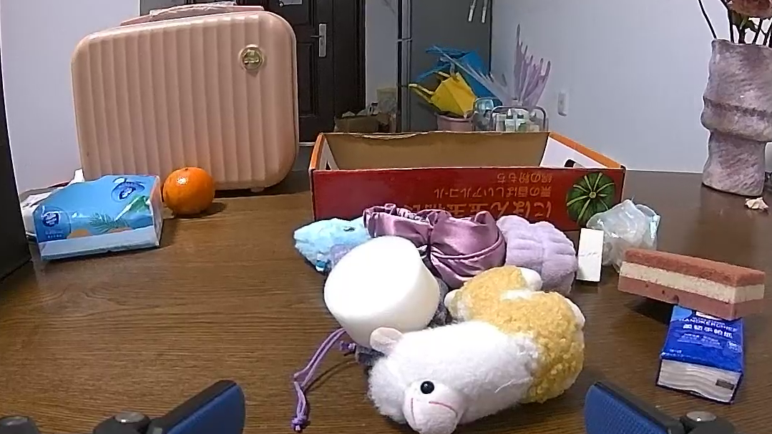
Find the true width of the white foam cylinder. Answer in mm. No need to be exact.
55 millimetres
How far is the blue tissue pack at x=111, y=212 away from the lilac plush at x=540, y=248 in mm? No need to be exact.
398 millimetres
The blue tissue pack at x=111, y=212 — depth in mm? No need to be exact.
463 millimetres
